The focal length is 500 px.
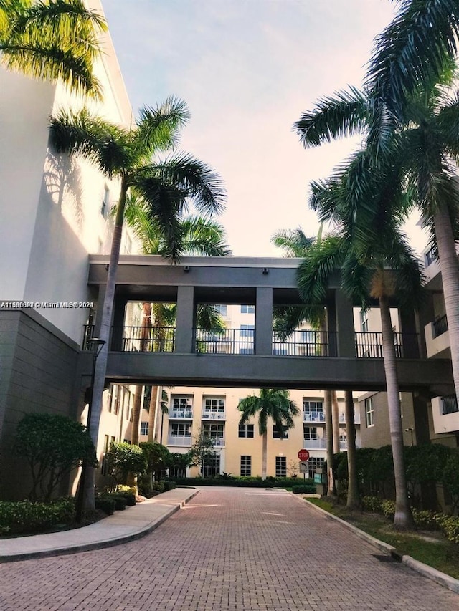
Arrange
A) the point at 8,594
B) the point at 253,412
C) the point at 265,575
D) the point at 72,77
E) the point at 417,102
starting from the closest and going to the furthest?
the point at 8,594 < the point at 265,575 < the point at 417,102 < the point at 72,77 < the point at 253,412

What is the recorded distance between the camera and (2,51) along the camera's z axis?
48.2 ft

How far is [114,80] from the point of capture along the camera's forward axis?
73.4 feet

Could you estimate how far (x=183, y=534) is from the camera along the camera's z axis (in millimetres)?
13609

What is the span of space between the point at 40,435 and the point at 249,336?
37.2m

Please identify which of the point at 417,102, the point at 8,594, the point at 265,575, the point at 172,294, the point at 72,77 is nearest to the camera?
the point at 8,594

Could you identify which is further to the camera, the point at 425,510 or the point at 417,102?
the point at 425,510

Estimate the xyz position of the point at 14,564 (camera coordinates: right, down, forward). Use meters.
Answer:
(-3.68, 4.44, 8.62)

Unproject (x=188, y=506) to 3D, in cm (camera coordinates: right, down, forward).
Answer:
(-183, 894, 2234)

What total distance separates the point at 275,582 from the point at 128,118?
2287cm

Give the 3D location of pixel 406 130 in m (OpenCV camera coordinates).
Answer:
(4.35, -4.30, 12.39)

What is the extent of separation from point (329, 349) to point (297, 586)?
482 inches

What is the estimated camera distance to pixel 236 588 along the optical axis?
25.7ft

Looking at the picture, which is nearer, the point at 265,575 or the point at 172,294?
the point at 265,575

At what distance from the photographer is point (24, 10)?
14.1 meters

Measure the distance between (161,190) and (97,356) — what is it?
5.97 m

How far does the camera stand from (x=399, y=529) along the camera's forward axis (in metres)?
13.9

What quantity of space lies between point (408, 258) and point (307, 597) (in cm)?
1160

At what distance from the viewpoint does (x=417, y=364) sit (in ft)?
58.2

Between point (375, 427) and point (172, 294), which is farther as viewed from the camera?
point (375, 427)

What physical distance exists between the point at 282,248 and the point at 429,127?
13991mm

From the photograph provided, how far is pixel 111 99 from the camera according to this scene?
2245 centimetres

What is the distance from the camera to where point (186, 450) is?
174ft
